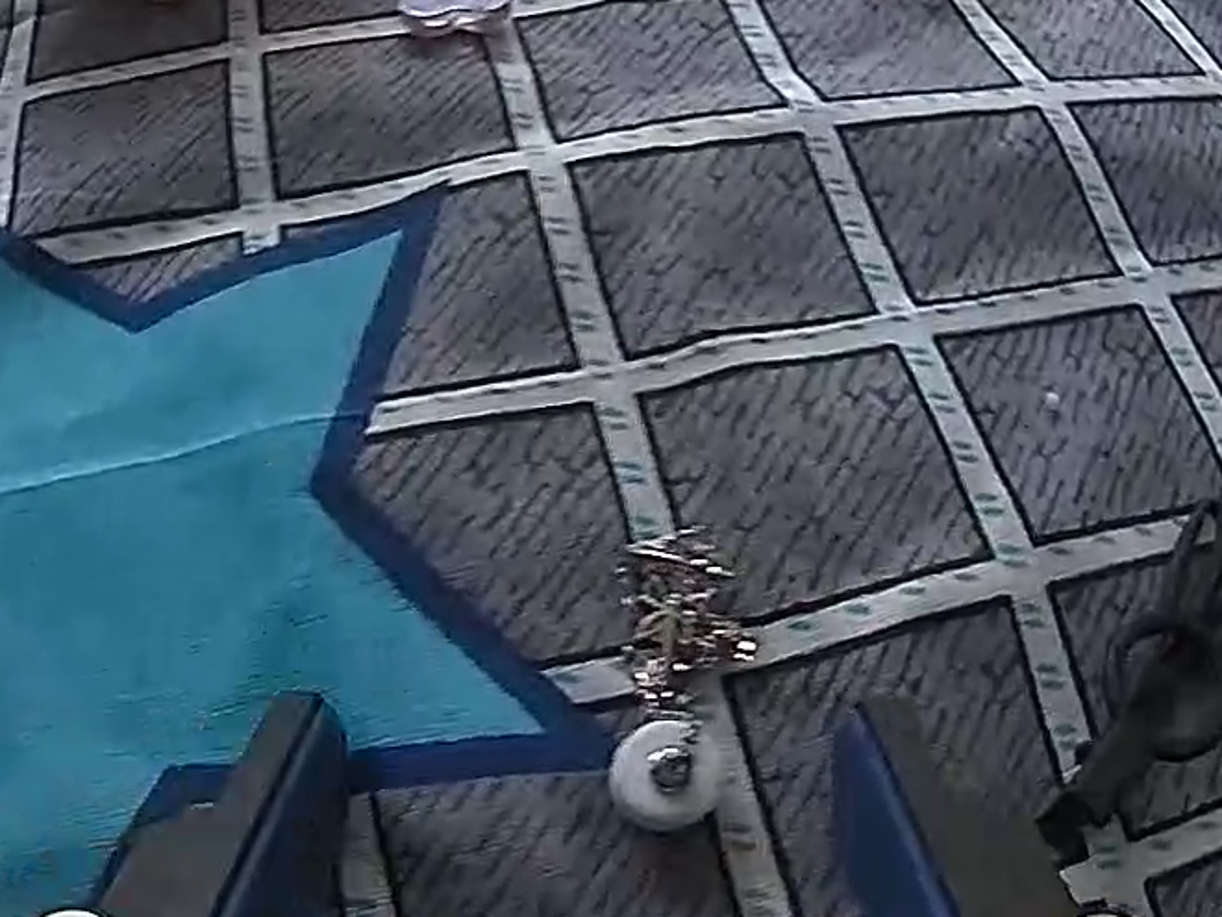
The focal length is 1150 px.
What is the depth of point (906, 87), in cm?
17.8
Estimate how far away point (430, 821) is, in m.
0.12
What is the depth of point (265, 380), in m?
0.15
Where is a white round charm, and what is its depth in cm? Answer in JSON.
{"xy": [663, 777], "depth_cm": 12.2}
